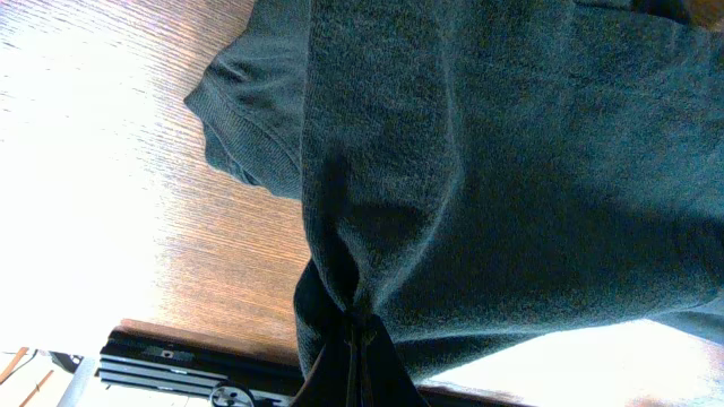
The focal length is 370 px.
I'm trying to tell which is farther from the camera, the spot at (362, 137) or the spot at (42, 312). The spot at (42, 312).
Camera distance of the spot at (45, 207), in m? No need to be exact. 0.21 meters.
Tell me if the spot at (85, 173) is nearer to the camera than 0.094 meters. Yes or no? No.
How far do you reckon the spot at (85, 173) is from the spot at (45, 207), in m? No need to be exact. 0.04 meters.
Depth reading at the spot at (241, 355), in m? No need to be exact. 0.33 meters.
